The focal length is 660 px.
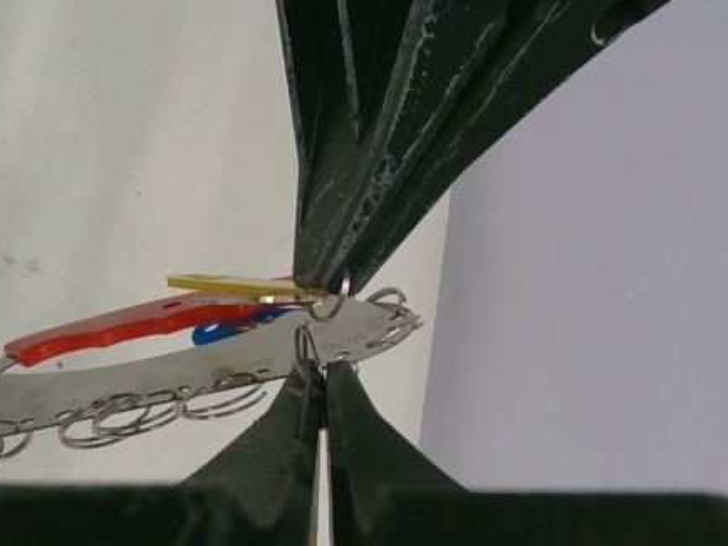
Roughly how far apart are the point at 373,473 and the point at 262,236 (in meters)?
0.414

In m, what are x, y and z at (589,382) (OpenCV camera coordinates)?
(0.233, 0.114, 0.682)

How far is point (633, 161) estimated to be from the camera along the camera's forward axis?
744 mm

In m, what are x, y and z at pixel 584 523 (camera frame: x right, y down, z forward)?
(0.011, 0.013, 0.033)

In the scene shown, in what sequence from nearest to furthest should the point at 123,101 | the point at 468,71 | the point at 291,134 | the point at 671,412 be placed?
1. the point at 468,71
2. the point at 123,101
3. the point at 291,134
4. the point at 671,412

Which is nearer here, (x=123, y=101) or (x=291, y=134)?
(x=123, y=101)

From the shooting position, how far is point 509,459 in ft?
2.267

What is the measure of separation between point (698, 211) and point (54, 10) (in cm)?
62.5

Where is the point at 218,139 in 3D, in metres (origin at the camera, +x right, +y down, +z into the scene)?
(-0.100, -0.091, 0.447)

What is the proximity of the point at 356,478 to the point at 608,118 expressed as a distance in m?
0.779

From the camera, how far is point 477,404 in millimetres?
727

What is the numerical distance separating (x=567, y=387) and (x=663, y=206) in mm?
219

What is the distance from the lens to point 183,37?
1.375 ft

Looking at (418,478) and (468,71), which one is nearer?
(418,478)

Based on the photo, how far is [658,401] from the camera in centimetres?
64.7

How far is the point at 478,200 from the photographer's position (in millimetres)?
817

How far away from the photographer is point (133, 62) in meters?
0.382

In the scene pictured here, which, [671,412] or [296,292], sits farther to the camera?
[671,412]

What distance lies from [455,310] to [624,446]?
0.235m

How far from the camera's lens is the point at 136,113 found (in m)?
0.384

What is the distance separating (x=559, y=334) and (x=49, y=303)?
21.19 inches

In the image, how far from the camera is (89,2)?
356 millimetres

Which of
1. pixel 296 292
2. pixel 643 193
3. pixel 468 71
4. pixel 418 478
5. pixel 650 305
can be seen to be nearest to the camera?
pixel 418 478
